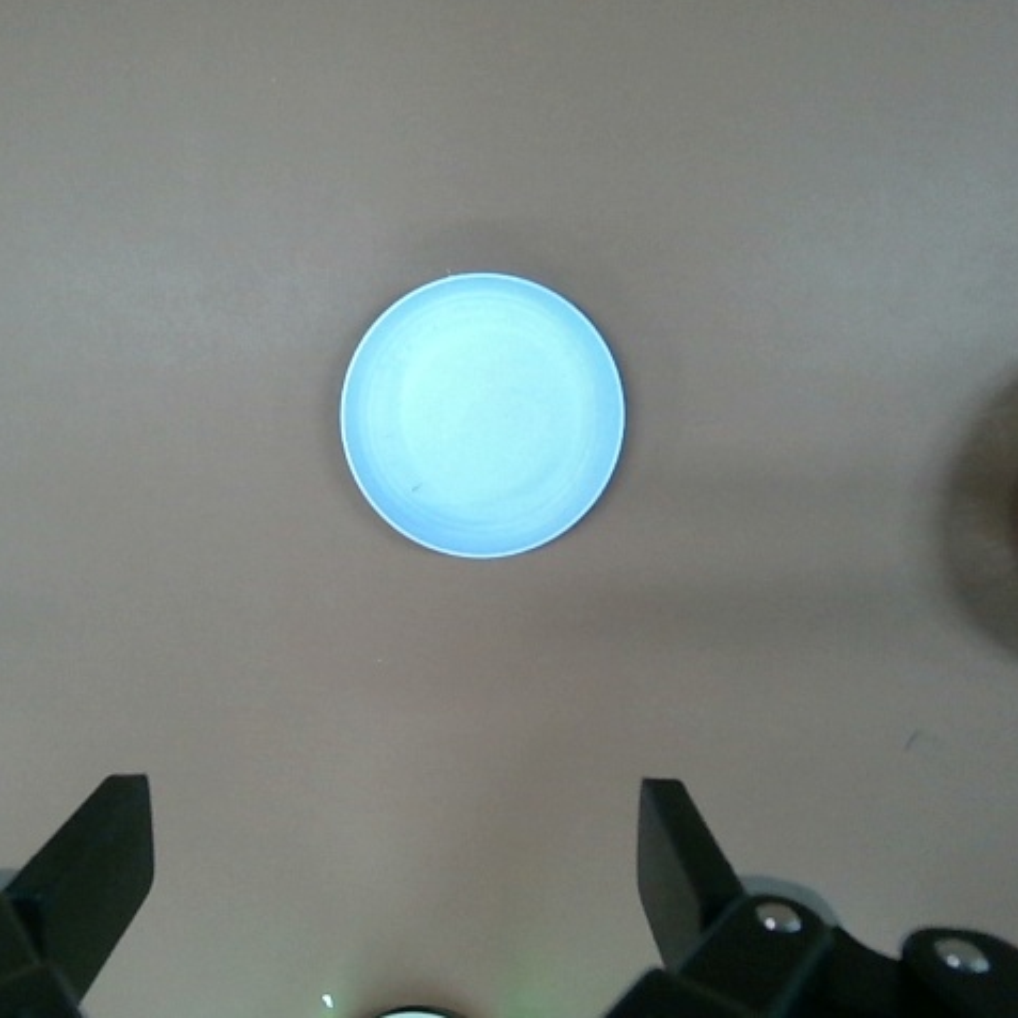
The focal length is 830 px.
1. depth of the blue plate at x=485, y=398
approximately 59.6 centimetres
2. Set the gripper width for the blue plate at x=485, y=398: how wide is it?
approximately 19.8 centimetres
